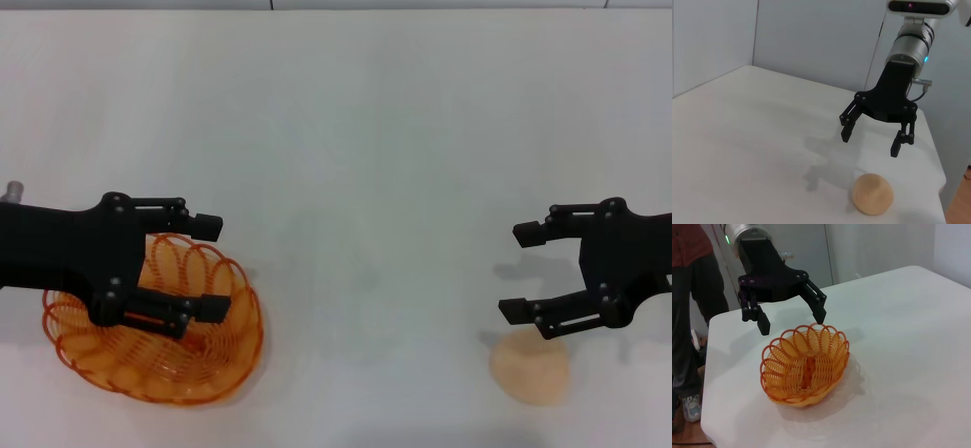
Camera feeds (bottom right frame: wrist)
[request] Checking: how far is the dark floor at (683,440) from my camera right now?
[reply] about 1422 millimetres
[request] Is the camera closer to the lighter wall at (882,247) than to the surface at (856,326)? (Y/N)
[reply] N
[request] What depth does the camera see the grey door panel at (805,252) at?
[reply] about 1947 millimetres
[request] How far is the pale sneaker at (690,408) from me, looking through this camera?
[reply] about 1512 millimetres
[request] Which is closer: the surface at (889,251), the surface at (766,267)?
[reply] the surface at (766,267)
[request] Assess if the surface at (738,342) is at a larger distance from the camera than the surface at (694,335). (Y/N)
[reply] N
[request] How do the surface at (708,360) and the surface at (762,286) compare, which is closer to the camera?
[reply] the surface at (762,286)
